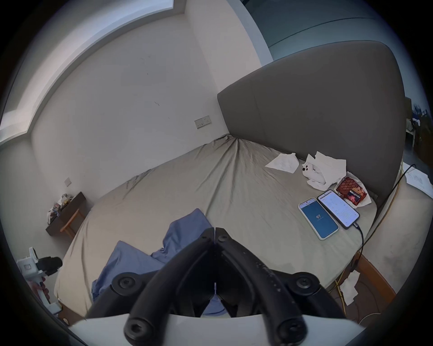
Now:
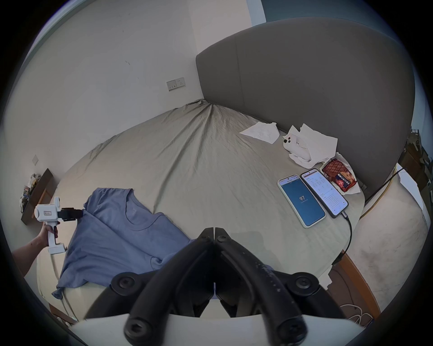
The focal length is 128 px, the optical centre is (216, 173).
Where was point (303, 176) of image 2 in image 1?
[319, 197]
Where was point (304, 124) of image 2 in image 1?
[317, 152]
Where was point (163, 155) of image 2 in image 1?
[202, 189]
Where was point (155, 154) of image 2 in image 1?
[194, 188]
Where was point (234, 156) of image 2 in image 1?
[262, 187]
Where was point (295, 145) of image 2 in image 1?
[312, 171]
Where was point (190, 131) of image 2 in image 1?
[223, 167]
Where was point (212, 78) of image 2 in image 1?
[235, 115]
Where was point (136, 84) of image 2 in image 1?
[167, 123]
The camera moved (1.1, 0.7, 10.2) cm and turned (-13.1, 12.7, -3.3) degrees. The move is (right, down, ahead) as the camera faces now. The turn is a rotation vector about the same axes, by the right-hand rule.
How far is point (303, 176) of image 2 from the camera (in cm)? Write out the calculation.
Same point in image 1: (319, 197)
Lens distortion: too large to triangulate
Estimated depth ≈ 32.3 cm
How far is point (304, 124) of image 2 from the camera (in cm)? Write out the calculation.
Same point in image 1: (317, 152)
Lens distortion: too large to triangulate
Estimated depth ≈ 37.3 cm
